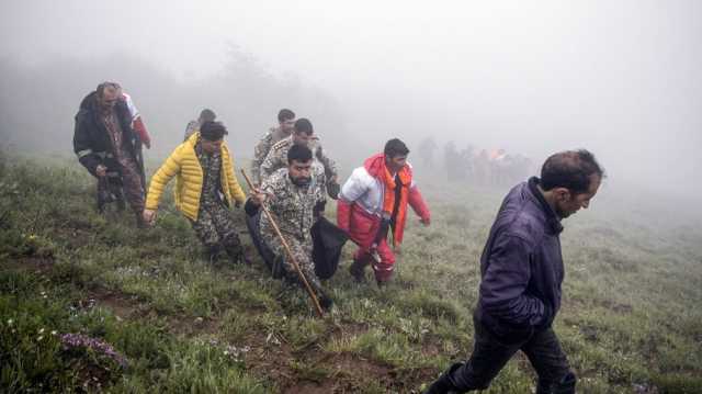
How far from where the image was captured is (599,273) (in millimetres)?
11922

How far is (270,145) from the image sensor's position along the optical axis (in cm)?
916

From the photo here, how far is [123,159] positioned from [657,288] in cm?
1381

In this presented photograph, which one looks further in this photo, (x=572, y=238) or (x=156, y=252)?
(x=572, y=238)

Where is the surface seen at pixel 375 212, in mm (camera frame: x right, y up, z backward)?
(430, -268, -7059)

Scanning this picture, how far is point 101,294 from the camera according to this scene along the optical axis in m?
5.17

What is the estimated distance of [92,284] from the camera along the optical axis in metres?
5.26

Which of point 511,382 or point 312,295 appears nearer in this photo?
point 511,382

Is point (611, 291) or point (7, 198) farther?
point (611, 291)

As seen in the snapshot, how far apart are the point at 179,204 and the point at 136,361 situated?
3.47 m

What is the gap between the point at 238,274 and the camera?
262 inches

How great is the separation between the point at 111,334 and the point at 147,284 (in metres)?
1.54

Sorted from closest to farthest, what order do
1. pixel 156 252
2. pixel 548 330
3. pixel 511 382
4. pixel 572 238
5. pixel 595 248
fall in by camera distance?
pixel 548 330
pixel 511 382
pixel 156 252
pixel 595 248
pixel 572 238

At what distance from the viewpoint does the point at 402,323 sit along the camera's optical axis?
233 inches

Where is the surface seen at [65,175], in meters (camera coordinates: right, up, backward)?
(-6.74, 0.52, -9.55)

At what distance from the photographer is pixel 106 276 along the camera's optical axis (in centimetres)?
543

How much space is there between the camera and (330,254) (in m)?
6.72

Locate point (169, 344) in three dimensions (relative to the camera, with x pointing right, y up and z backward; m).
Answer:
(-1.91, -1.55, -4.27)

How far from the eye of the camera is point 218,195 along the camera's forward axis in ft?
23.7

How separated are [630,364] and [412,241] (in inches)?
246

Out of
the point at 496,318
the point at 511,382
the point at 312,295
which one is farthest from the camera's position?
the point at 312,295

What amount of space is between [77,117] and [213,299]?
190 inches

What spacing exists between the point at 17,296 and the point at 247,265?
3367 millimetres
